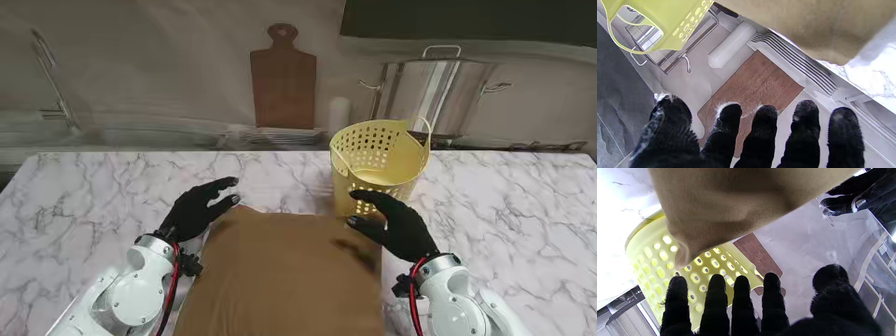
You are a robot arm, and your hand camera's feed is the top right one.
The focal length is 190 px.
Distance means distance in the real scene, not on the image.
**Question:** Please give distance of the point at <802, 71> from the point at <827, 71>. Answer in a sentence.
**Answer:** That's roughly 5.7 centimeters.

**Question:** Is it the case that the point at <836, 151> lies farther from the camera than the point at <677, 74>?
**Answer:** no

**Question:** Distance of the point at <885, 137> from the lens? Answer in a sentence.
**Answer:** The camera is 40.5 centimeters from the point at <885, 137>.

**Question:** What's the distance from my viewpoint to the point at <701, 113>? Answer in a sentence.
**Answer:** That's 50.2 centimeters.

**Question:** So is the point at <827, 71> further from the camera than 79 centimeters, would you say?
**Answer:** no

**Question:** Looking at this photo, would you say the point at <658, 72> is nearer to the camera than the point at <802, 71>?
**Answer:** no

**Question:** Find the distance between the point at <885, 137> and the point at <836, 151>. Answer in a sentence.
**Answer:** It comes to 40.0 centimeters.

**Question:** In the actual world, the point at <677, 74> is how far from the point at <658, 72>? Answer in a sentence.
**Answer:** I'd say 6.9 centimeters.

